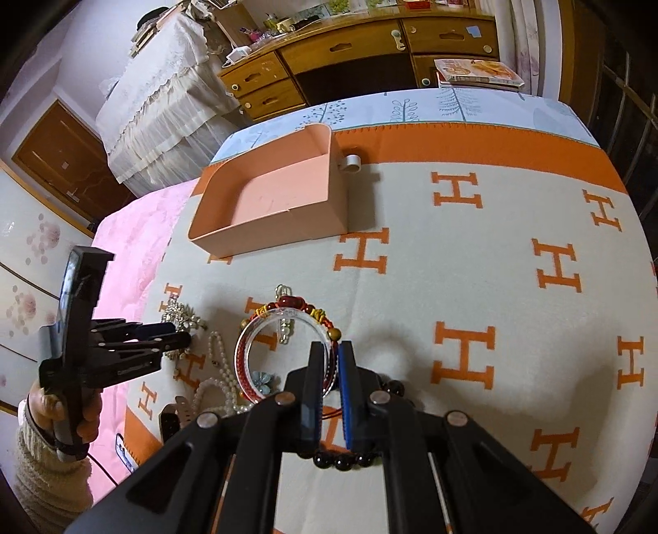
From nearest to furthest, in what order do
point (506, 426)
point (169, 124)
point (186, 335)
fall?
point (506, 426)
point (186, 335)
point (169, 124)

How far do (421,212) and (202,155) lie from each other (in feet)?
4.867

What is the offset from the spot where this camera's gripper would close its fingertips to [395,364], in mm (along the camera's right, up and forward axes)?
(45, -21, 39)

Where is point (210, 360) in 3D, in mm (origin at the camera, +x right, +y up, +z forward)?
(-124, -80, 232)

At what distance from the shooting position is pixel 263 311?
0.453ft

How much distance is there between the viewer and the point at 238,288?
253mm

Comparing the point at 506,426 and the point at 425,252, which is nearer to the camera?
the point at 506,426

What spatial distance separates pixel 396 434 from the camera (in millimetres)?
61

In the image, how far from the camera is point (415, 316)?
0.176 m

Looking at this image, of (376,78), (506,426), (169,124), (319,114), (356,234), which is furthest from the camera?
(169,124)

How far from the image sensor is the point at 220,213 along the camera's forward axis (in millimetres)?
301

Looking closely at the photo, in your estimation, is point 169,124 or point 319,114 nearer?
point 319,114

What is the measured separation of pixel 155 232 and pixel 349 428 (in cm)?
87.4

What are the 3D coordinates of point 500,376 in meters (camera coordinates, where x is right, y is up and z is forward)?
(0.117, -0.064, 0.135)

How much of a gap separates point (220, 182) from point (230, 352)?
8.85 inches

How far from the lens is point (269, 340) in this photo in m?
0.214

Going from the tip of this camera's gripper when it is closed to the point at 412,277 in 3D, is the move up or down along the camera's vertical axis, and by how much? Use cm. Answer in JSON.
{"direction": "up", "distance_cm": 4.1}

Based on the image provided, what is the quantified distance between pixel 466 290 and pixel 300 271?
14.5 centimetres

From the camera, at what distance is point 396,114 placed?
277 millimetres

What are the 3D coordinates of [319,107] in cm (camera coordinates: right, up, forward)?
(-1.8, 30.4, 35.6)

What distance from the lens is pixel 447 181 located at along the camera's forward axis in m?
0.208

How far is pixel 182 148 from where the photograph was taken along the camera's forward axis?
1161 millimetres

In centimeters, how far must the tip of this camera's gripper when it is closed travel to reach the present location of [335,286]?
8.8

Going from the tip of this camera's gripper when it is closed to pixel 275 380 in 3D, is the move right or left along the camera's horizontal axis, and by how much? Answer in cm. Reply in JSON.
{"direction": "left", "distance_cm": 4.7}

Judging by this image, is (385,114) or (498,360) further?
(385,114)

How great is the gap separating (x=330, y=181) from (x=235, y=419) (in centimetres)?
18.4

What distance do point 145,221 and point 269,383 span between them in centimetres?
93.0
